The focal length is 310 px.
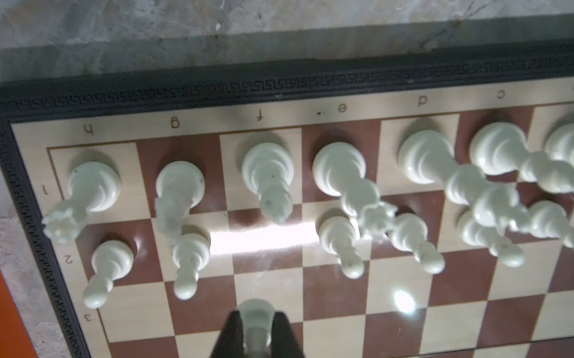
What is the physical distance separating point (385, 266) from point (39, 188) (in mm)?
149

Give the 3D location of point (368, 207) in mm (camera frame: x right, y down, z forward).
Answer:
(22, 7, 92)

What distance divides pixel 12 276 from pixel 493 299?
237 millimetres

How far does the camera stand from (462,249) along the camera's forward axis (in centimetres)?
15.5

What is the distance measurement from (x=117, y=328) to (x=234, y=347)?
0.10 m

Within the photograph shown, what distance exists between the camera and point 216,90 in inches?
4.18

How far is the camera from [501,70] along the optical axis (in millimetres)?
121

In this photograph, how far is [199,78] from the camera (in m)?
0.10

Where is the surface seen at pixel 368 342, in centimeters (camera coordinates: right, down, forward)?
(4.0, 7.7, 17.2)

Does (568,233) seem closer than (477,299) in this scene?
Yes

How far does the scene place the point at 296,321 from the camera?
15.8 cm

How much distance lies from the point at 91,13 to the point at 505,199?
14.5 cm

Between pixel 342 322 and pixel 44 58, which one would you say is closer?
pixel 44 58

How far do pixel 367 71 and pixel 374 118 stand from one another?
0.057 feet

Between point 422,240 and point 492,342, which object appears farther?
point 492,342

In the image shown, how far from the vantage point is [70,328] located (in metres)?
0.14

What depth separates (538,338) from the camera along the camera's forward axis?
0.19 m

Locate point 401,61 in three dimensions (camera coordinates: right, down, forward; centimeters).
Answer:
(4.2, -4.1, 11.6)

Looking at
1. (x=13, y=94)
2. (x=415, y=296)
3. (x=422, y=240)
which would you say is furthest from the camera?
(x=415, y=296)

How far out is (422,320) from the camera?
0.17 meters

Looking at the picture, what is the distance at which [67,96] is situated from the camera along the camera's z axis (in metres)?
0.10

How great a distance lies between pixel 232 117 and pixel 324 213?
55 millimetres

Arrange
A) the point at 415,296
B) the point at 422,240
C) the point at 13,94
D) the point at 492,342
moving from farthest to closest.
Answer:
the point at 492,342, the point at 415,296, the point at 422,240, the point at 13,94
